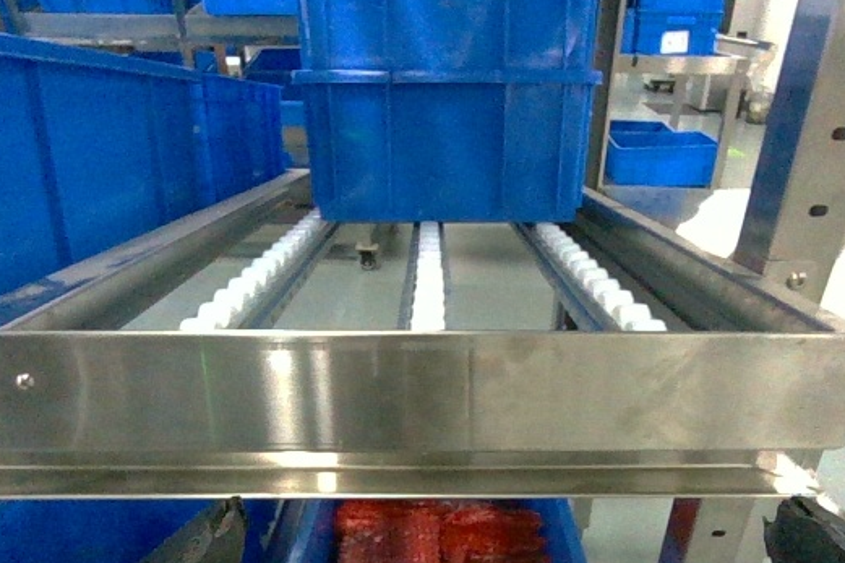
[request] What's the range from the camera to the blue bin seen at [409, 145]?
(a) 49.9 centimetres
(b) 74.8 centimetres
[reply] b
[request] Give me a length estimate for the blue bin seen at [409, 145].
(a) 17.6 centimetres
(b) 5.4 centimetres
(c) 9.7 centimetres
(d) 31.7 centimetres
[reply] d
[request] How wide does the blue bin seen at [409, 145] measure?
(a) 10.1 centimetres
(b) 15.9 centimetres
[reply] b
